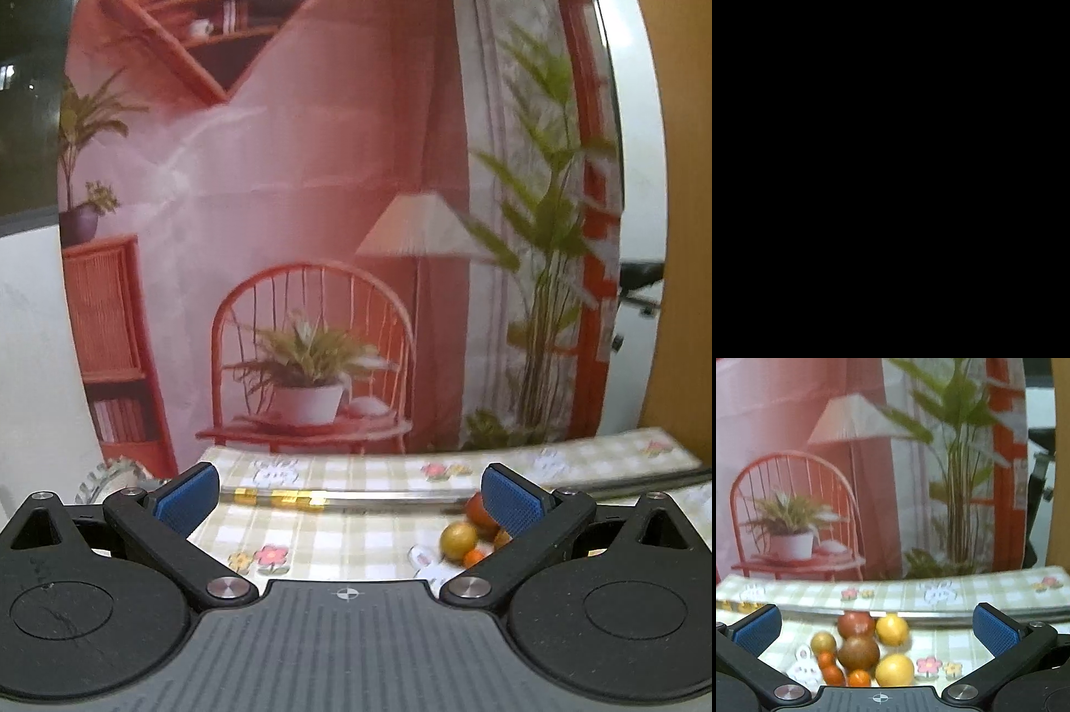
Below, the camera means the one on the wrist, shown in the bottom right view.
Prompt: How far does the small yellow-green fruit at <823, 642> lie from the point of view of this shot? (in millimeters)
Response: 474 mm.

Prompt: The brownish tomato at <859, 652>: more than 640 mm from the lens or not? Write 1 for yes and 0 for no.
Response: 0

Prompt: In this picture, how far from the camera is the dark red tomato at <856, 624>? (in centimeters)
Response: 50.0 cm.

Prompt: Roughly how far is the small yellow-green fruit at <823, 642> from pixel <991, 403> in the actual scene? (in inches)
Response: 28.4 in.

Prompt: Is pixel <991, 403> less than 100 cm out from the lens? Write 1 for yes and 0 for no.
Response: 1

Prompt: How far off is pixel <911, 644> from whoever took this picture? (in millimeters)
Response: 504 mm.

